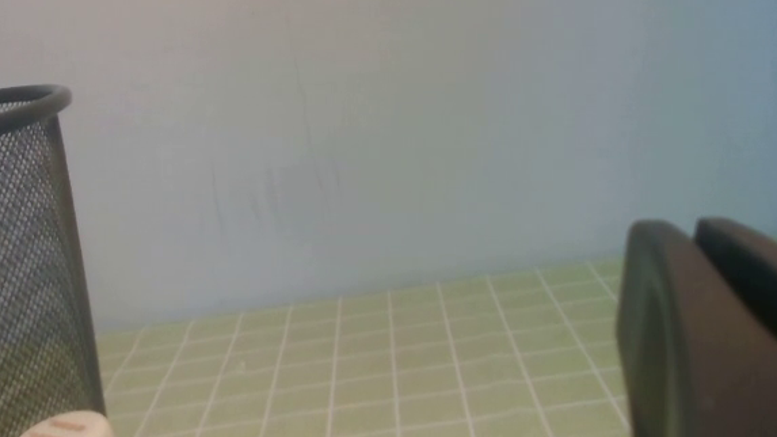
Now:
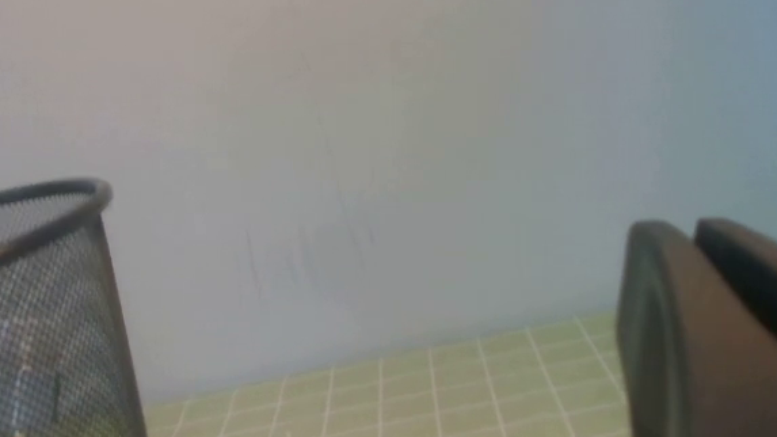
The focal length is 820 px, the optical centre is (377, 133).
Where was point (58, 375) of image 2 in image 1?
[9, 277]
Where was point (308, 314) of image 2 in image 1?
[269, 249]
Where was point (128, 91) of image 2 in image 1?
[94, 11]
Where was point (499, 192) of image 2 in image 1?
[469, 137]
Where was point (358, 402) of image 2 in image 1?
[315, 337]
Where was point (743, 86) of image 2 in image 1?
[718, 44]
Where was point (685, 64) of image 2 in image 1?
[663, 19]
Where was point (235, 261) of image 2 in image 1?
[198, 192]
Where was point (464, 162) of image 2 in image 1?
[436, 105]
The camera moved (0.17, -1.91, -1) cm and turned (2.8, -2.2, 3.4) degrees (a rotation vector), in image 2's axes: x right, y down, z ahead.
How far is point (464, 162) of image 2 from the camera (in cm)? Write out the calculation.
Match in image 1: (436, 105)
Lens distortion: small
Corrected for the turn = (436, 105) rotated by (-2.8, 2.2, -3.4) degrees = (467, 141)
Parallax in y = 141 - 162 = -21 px
Pixels from centre = 141 - 133 = 8 px
Depth = (focal length · move down - pixels from centre · move ahead) / parallax = (820 · (-1.91) - 8 · (-1)) / (-21) = (-1566.2 - (-8)) / (-21) = -1558.2 / (-21) = 74.2 cm
